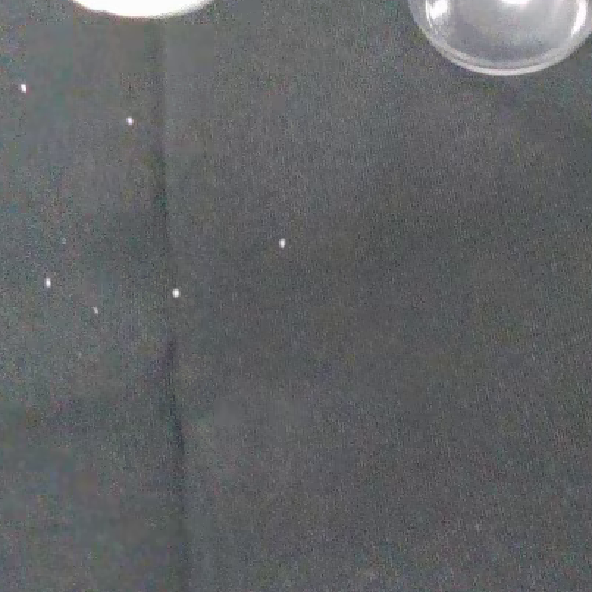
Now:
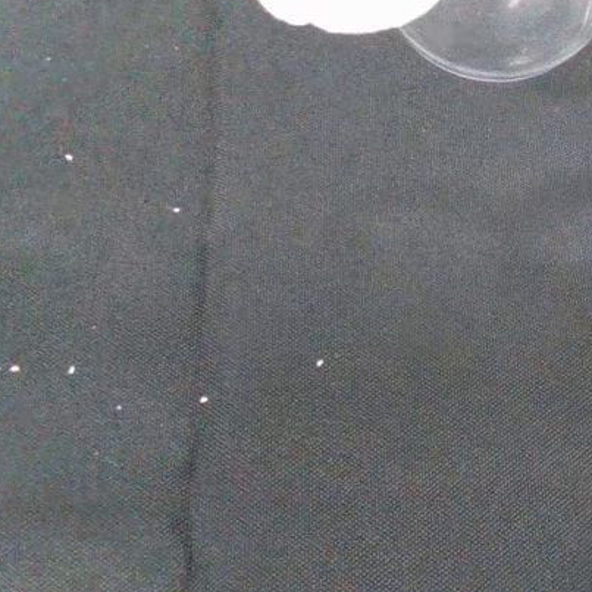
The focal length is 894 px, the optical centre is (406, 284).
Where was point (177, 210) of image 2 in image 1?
[130, 123]
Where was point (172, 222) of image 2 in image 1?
[127, 135]
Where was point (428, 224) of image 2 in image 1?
[374, 97]
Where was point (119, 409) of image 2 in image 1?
[97, 310]
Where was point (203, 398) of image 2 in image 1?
[175, 291]
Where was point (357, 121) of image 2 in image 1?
[294, 10]
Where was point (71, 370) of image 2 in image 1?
[47, 283]
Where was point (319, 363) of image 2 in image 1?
[282, 244]
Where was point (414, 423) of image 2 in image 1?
[380, 286]
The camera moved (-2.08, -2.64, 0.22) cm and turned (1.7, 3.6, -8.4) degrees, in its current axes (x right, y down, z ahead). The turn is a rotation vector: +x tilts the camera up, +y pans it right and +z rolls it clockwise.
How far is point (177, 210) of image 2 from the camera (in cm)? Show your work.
Match in image 1: (130, 123)
Lens distortion: small
Without the rotation = (130, 123) rotated by (-1.7, -3.6, 8.4) degrees = (94, 104)
Shift in y = 104 - 210 = -106 px
Pixels from centre = 104 - 284 = -180 px
Depth = (focal length × move down - pixels from centre × move ahead) / shift = (894 × (-2.64) - (-180) × 0.22) / (-106) = (-2360.16 - (-39.6)) / (-106) = -2320.56 / (-106) = 21.9 cm
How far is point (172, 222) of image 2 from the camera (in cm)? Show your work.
Match in image 1: (127, 135)
Lens distortion: small
Without the rotation = (127, 135) rotated by (-1.7, -3.6, 8.4) degrees = (89, 115)
Shift in y = 115 - 222 = -107 px
Pixels from centre = 115 - 284 = -169 px
Depth = (focal length × move down - pixels from centre × move ahead) / shift = (894 × (-2.64) - (-169) × 0.22) / (-107) = (-2360.16 - (-37.18)) / (-107) = -2322.98 / (-107) = 21.7 cm
